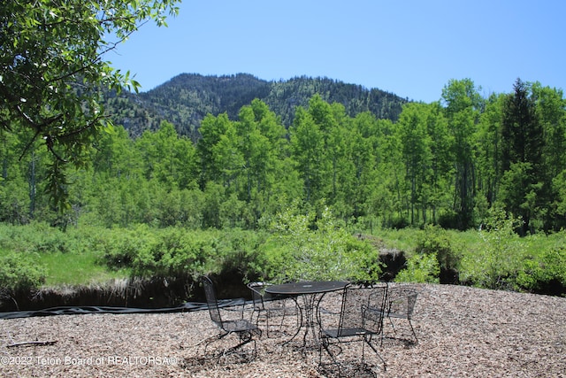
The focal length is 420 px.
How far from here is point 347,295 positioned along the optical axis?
4.74 m

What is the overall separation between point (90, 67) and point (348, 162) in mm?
28896

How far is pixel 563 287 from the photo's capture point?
31.5 feet

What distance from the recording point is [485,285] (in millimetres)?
10109

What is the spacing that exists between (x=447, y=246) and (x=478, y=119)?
1015 inches

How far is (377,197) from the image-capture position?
28.2 meters

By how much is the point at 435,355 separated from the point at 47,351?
4688mm

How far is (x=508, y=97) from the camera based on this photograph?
28.2m

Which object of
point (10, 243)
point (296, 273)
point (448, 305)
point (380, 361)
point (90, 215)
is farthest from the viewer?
point (90, 215)

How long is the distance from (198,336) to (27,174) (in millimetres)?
29734

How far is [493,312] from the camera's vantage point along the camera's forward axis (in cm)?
674

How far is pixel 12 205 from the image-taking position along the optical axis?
81.5 ft

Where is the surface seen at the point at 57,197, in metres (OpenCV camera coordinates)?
(-1.53, 0.06, 2.87)

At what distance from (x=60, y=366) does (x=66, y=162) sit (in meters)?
2.84

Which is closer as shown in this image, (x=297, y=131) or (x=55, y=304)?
(x=55, y=304)

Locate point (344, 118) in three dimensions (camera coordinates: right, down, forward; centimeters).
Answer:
(602, -693, 4131)

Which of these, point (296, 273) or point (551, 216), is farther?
point (551, 216)

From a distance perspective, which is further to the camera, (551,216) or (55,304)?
(551,216)

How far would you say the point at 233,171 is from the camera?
95.4ft

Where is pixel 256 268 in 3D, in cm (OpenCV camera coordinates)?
(-77, 226, 1199)

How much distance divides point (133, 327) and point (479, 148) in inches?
1201

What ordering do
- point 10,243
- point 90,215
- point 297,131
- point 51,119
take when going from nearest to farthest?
point 51,119
point 10,243
point 90,215
point 297,131

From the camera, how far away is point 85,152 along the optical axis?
314 cm
